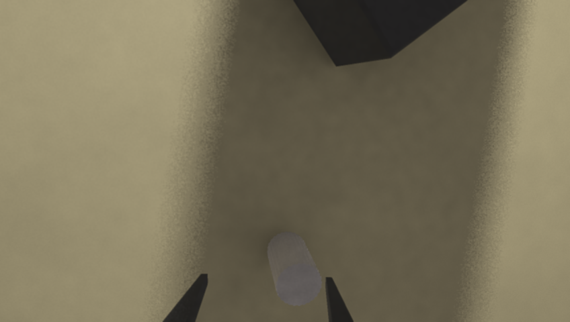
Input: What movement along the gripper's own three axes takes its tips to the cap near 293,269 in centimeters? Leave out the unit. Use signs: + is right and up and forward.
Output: (+1.0, +0.2, +0.4)
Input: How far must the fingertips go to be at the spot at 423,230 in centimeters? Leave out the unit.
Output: 8.8
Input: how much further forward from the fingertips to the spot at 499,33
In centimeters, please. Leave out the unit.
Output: 6.2
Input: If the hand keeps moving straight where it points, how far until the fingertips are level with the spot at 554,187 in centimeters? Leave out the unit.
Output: 6.3
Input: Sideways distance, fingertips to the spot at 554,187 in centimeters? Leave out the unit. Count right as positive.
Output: +14.4
